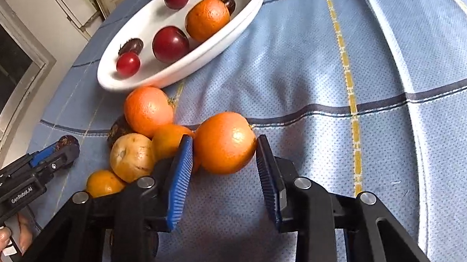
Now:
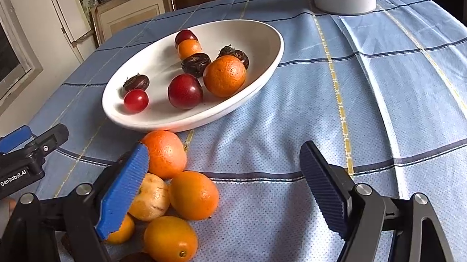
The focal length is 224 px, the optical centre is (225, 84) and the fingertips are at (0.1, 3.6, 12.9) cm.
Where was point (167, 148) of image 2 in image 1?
[148, 104]
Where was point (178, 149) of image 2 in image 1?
[161, 103]
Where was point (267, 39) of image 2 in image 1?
out of view
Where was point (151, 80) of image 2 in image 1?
[145, 41]
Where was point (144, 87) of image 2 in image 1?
[137, 49]
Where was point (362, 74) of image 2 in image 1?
out of view
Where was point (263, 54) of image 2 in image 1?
out of view
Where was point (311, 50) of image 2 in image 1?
out of view
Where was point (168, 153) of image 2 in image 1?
[148, 109]
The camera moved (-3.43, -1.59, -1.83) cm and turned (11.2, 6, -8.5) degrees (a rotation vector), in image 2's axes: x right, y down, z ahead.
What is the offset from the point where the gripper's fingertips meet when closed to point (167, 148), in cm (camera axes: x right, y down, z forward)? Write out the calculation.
In image 1: (148, 104)
Lens distortion: small
Corrected for the turn = (148, 104) rotated by (-11.2, -6, 8.5) degrees = (112, 137)
Shift in x = 112 - 167 = -55 px
Pixels from centre = 112 - 225 = -113 px
Depth = (focal length * move right - pixels from centre * move ahead) / shift = (224 * (-3.43) - (-113) * (-1.83)) / (-55) = (-768.32 - 206.79) / (-55) = -975.11 / (-55) = 17.7 cm
Right of the camera: about -4.8 cm
Down from the camera: about 5.3 cm
From the fingertips = (right, down, depth) - fingertips = (-4.8, 5.3, 17.7) - (0.1, 3.6, 12.9) = (-4.9, 1.7, 4.8) cm
Would the fingertips close on that exact spot? no
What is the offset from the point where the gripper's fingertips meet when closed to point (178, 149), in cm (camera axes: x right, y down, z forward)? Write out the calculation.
In image 1: (161, 103)
Lens distortion: small
Corrected for the turn = (161, 103) rotated by (-11.2, -6, 8.5) degrees = (126, 138)
Shift in x = 126 - 178 = -52 px
Pixels from centre = 126 - 225 = -99 px
Depth = (focal length * move right - pixels from centre * move ahead) / shift = (224 * (-3.43) - (-99) * (-1.83)) / (-52) = (-768.32 - 181.17) / (-52) = -949.49 / (-52) = 18.3 cm
Right of the camera: about -4.0 cm
Down from the camera: about 5.5 cm
From the fingertips = (right, down, depth) - fingertips = (-4.0, 5.5, 18.3) - (0.1, 3.6, 12.9) = (-4.1, 1.9, 5.4) cm
Would the fingertips close on that exact spot? no
